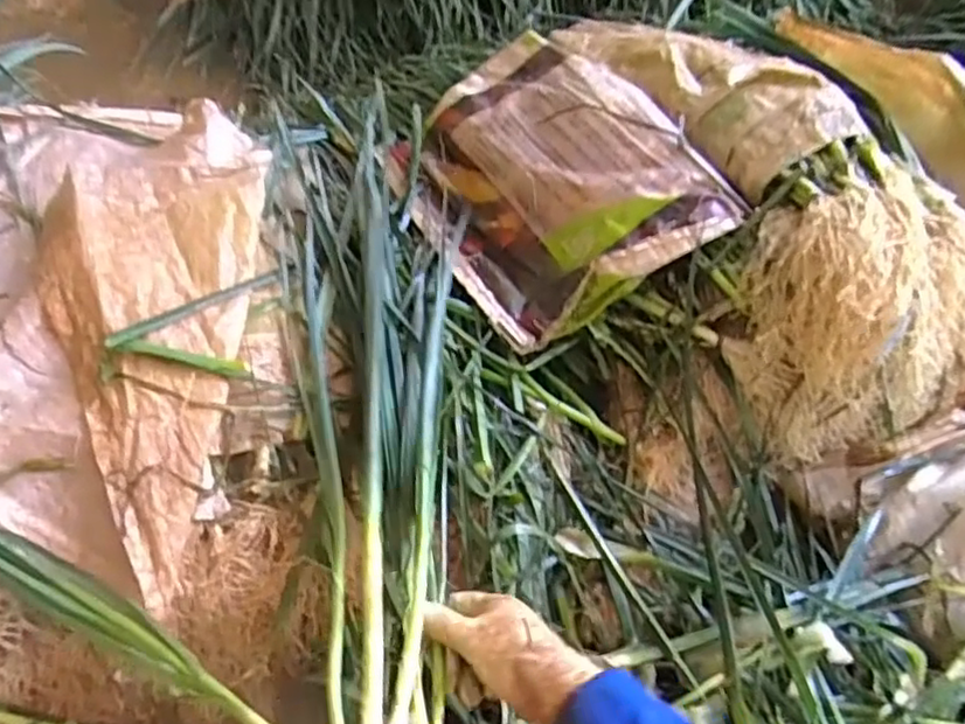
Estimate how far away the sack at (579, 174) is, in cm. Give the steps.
Endpoints: (472, 73), (635, 289)
Actual size ~ 29.9 cm
Size in pixels = sqrt((635 - 472)**2 + (289 - 73)**2) = 271 px
Focal length ~ 750 px
Depth = focal length * actual size / size in pixels = 750 * 29.9 / 271 = 82.7 cm
